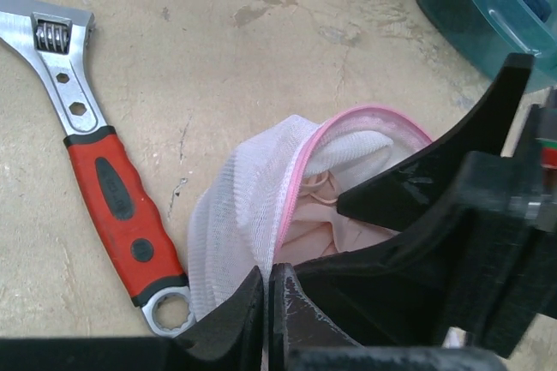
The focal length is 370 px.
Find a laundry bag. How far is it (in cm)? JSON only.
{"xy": [266, 222], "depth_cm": 14.8}
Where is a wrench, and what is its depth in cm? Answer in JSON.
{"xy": [44, 29], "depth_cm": 21.8}
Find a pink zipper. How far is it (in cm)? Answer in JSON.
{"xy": [291, 193], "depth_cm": 14.6}
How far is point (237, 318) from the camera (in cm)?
9.1
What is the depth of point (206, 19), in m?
0.28
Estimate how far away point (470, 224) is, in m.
0.09
